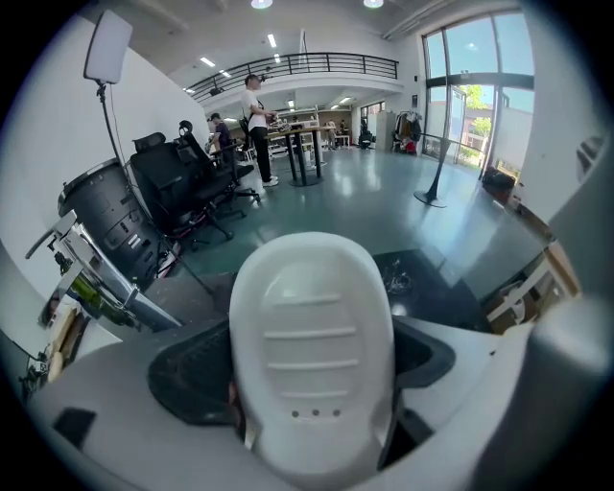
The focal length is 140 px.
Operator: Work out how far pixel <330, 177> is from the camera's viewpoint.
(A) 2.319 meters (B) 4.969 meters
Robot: A
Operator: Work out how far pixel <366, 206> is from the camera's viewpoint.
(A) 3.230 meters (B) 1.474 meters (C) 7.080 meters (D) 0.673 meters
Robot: B
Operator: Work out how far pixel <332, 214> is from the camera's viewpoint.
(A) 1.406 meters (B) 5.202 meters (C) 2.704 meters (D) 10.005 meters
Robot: A
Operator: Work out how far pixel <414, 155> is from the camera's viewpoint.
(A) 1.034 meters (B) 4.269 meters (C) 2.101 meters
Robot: B
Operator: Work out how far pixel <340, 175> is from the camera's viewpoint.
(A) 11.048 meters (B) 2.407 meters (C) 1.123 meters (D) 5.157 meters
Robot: B
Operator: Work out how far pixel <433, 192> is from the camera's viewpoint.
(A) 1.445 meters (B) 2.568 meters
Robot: A
